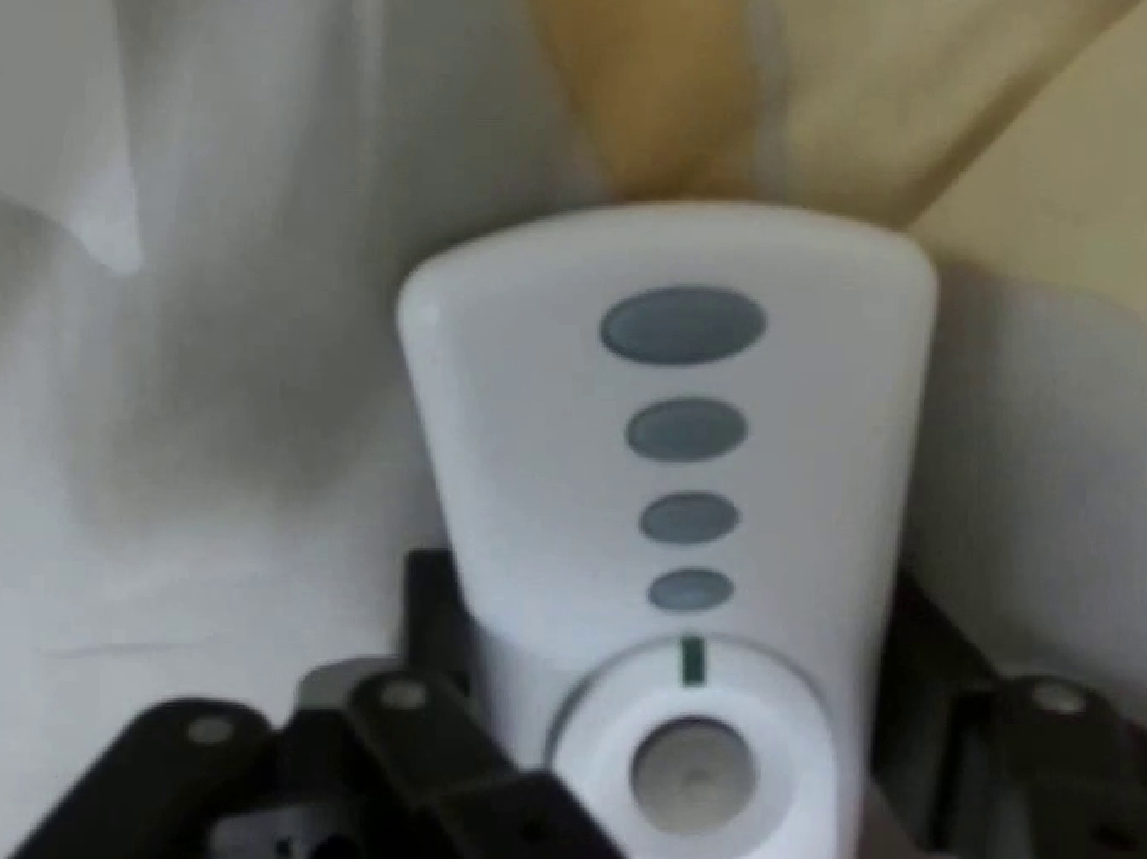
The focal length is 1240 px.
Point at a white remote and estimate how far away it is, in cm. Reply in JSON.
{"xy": [680, 553], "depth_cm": 13.5}
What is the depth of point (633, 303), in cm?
12.6
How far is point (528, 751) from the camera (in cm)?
14.7
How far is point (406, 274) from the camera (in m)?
0.145
